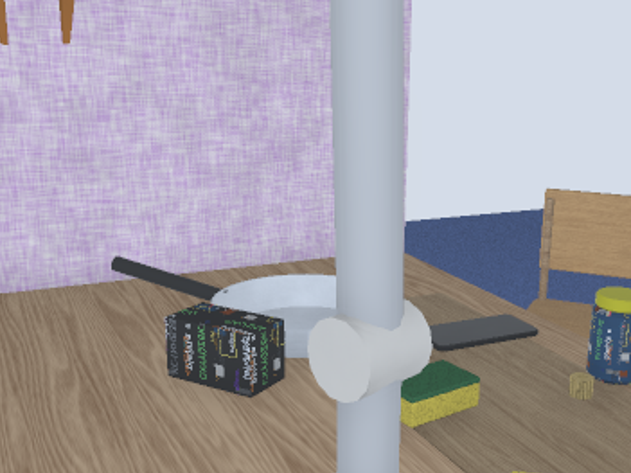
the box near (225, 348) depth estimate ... 88.2 cm.
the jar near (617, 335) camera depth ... 87.1 cm.
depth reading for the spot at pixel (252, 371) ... 87.2 cm.
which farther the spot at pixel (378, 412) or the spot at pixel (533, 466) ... The spot at pixel (533, 466).
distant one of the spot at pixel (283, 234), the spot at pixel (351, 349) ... The spot at pixel (283, 234).
